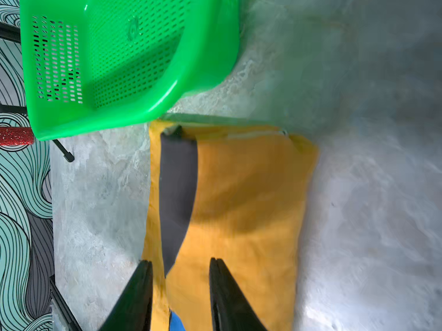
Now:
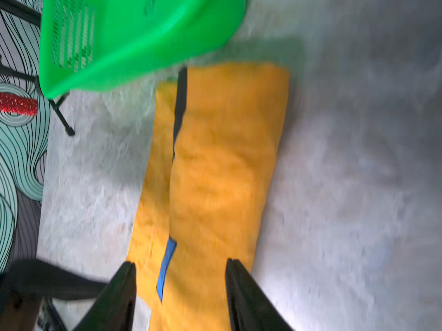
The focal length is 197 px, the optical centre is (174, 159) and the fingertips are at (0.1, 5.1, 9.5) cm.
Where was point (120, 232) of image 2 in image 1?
[129, 265]
